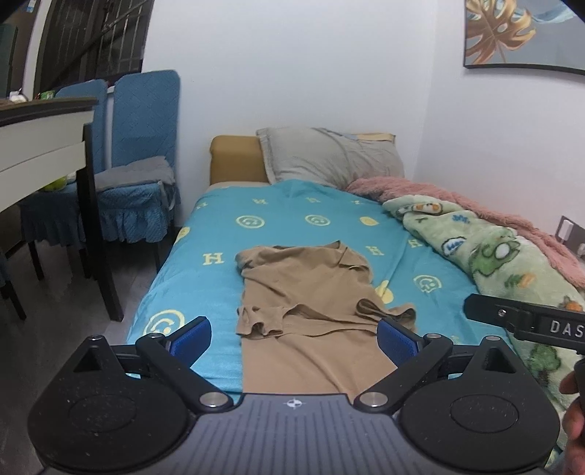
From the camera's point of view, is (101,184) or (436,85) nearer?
(101,184)

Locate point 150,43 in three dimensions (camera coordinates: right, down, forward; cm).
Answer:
(-72.1, -106.0, 90.1)

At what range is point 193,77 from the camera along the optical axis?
1.043 metres

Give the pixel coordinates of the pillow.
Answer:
(329, 157)

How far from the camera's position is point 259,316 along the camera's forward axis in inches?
13.97

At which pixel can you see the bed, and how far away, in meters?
[322,219], 0.818 meters

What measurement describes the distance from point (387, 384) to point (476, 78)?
1392mm

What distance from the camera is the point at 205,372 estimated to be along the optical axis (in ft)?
0.994

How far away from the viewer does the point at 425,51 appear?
1.074 m

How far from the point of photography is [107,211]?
871mm

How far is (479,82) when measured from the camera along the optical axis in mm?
826

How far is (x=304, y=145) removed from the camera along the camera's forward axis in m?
1.092

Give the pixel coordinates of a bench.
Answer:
(40, 143)

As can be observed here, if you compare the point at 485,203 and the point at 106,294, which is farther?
the point at 485,203

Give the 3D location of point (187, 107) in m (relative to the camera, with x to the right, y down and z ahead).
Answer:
(-0.520, -0.722, 1.112)

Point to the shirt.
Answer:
(311, 303)

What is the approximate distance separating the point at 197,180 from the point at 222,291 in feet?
3.312

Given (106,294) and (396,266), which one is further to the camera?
(106,294)

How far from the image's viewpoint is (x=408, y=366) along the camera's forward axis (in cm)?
7.4

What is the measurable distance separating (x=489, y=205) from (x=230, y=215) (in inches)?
39.18

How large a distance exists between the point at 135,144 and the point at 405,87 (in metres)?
1.423
